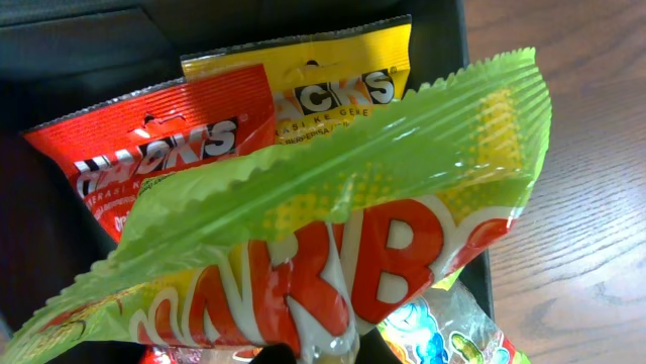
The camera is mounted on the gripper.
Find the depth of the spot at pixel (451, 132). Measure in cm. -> 7.3
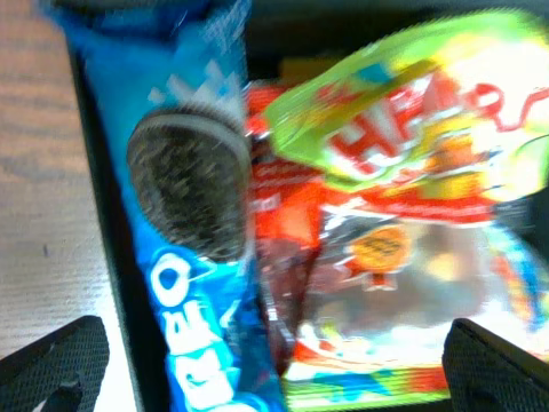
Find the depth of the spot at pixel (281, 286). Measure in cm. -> 15.9
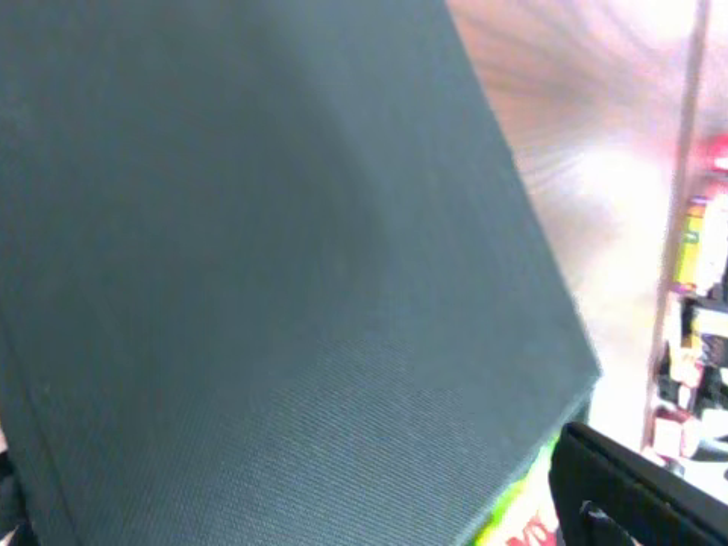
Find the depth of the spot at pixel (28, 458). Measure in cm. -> 7.1
